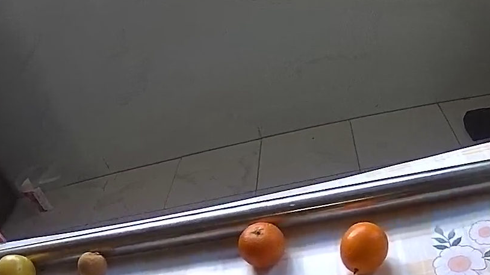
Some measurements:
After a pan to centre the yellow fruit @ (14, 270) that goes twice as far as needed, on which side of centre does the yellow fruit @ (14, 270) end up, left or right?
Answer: right
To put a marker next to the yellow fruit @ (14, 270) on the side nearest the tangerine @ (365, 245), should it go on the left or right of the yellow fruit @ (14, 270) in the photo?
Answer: right
